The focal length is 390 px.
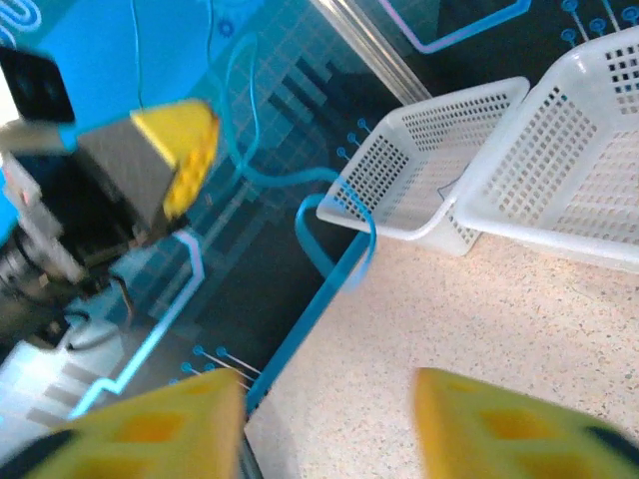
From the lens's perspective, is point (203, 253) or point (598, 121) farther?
point (203, 253)

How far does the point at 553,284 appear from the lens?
415 millimetres

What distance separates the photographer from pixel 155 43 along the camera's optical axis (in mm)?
611

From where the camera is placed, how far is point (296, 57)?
0.706 meters

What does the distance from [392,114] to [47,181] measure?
0.665m

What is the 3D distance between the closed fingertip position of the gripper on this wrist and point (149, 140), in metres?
0.160

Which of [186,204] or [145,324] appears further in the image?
[145,324]

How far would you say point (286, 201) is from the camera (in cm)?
73.9

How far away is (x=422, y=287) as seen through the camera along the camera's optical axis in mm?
562

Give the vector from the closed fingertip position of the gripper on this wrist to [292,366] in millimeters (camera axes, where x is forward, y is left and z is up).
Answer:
(595, 52, -182)

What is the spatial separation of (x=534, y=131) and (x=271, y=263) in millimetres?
483

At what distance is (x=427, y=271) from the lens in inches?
22.62

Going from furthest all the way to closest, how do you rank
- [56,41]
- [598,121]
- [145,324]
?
1. [145,324]
2. [56,41]
3. [598,121]

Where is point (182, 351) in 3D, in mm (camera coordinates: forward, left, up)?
(702, 250, -195)

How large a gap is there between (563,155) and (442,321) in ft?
0.818

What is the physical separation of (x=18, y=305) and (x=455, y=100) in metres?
0.603

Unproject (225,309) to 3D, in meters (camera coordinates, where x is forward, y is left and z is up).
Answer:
(0.723, 0.177, -0.123)

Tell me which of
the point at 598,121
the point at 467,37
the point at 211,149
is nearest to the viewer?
the point at 211,149

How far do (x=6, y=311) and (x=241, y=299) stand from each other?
0.508 m

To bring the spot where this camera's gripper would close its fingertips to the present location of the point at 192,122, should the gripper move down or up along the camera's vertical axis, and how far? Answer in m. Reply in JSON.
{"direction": "up", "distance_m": 0.099}

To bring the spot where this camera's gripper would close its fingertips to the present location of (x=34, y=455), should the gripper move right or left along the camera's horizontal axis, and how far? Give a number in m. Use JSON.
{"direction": "left", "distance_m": 0.045}

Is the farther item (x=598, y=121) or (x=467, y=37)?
(x=467, y=37)

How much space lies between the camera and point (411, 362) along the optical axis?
19.55 inches

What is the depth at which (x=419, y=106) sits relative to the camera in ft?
2.248

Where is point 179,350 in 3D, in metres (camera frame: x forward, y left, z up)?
(0.700, 0.255, -0.193)

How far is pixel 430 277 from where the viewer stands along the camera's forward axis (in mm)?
564

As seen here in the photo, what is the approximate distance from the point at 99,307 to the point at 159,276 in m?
0.104
